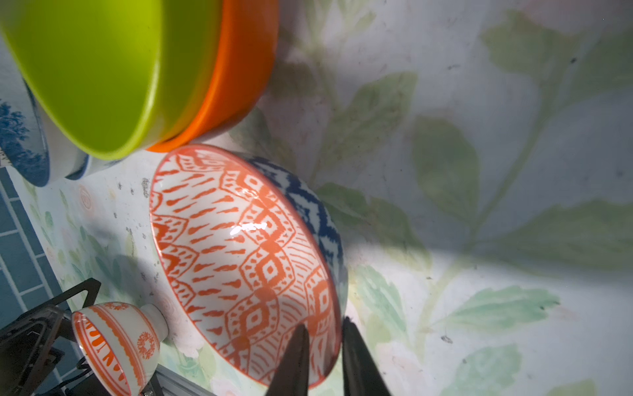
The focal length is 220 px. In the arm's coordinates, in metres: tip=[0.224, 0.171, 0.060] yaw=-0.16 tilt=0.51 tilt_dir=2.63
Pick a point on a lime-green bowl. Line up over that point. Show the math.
Lime-green bowl: pixel (91, 47)
Where the gripper would land: (359, 268)
Gap right in the image ≈ -0.099 m
Gap up in the image ≈ 0.109 m
Image right, in the arm's axes = (cos(yaw), sin(yaw)) = (cos(-0.16), sin(-0.16)) = (0.987, -0.159)
Image up, in the arm's axes = (-sin(yaw), cos(yaw)) = (0.159, 0.987)
Move = gap right * image right + gap up * image up = -0.099 * (0.987, -0.159) + 0.109 * (0.159, 0.987) = (-0.080, 0.123) m
New position = tip + move = (0.224, 0.171) + (-0.080, 0.123) = (0.144, 0.294) m
Length of the move = sqrt((-0.080)^2 + 0.123^2) = 0.147 m
Lined up before the move (within 0.02 m)? 0.147 >= 0.02, so no
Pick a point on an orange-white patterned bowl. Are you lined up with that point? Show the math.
Orange-white patterned bowl: pixel (119, 333)
Where the gripper would land: (359, 268)
Gap right in the image ≈ -0.235 m
Gap up in the image ≈ -0.110 m
Image right, in the arm's axes = (cos(yaw), sin(yaw)) = (cos(-0.16), sin(-0.16)) = (0.987, -0.159)
Image up, in the arm's axes = (-sin(yaw), cos(yaw)) = (0.159, 0.987)
Move = gap right * image right + gap up * image up = -0.235 * (0.987, -0.159) + (-0.110) * (0.159, 0.987) = (-0.249, -0.071) m
New position = tip + move = (0.224, 0.171) + (-0.249, -0.071) = (-0.025, 0.100) m
Length of the move = sqrt((-0.249)^2 + (-0.071)^2) = 0.259 m
Lined up (within 0.02 m)? 0.259 >= 0.02, so no
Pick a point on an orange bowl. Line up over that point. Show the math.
Orange bowl: pixel (245, 61)
Where the gripper would land: (359, 268)
Gap right in the image ≈ -0.029 m
Gap up in the image ≈ 0.099 m
Image right, in the arm's axes = (cos(yaw), sin(yaw)) = (cos(-0.16), sin(-0.16)) = (0.987, -0.159)
Image up, in the arm's axes = (-sin(yaw), cos(yaw)) = (0.159, 0.987)
Move = gap right * image right + gap up * image up = -0.029 * (0.987, -0.159) + 0.099 * (0.159, 0.987) = (-0.013, 0.102) m
New position = tip + move = (0.224, 0.171) + (-0.013, 0.102) = (0.211, 0.273) m
Length of the move = sqrt((-0.013)^2 + 0.102^2) = 0.103 m
Lined up before the move (within 0.02 m)? 0.103 >= 0.02, so no
